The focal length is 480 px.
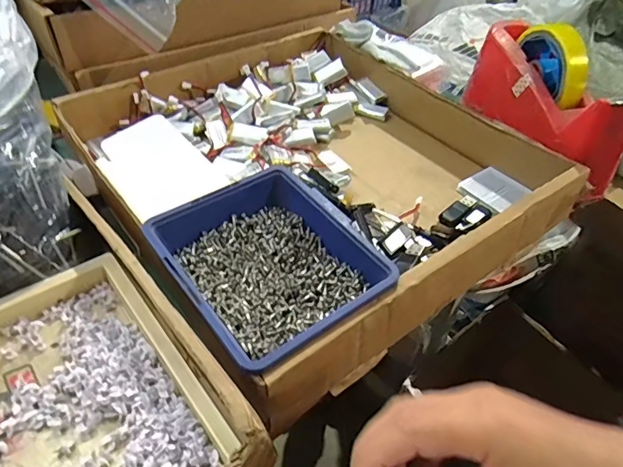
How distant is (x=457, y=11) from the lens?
131.6 cm

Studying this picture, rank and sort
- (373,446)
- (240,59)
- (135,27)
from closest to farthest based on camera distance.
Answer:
(373,446), (135,27), (240,59)

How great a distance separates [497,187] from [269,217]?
23.6 cm

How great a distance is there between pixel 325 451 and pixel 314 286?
81.9 centimetres

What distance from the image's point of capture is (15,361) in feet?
1.014

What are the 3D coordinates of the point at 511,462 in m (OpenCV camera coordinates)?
(0.087, 0.100, 0.207)

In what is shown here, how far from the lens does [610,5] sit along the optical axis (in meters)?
1.220

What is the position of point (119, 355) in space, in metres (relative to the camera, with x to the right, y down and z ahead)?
(-0.123, 0.078, 0.302)

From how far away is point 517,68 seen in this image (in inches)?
19.09

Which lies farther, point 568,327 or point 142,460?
point 568,327

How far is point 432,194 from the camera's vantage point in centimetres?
47.4

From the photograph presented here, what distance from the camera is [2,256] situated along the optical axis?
1.040 feet

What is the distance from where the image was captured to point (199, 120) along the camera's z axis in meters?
0.510

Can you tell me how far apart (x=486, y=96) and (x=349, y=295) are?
0.327 m

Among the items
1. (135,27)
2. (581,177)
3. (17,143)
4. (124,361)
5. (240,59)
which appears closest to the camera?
(124,361)

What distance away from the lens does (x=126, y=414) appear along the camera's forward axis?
0.929 ft

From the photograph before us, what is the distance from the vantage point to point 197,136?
1.630 feet

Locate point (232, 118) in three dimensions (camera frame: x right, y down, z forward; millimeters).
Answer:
(-86, -125, 515)

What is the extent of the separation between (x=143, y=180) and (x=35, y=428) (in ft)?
0.761

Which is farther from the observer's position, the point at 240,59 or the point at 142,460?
the point at 240,59

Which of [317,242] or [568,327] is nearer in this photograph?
[317,242]

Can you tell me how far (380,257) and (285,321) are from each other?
76 millimetres

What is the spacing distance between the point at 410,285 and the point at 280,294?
9.0cm
